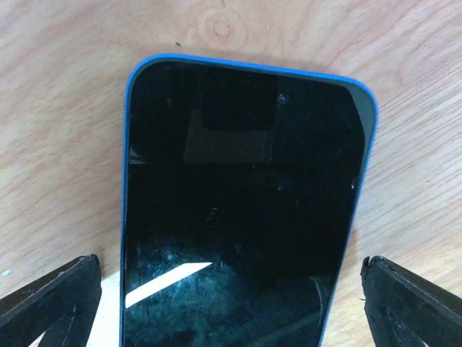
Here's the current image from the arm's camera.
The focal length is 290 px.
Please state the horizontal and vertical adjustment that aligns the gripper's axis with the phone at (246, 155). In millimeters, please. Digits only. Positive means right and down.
(5, -38)
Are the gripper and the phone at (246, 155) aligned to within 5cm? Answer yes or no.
yes
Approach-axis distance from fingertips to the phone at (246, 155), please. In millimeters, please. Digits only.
11
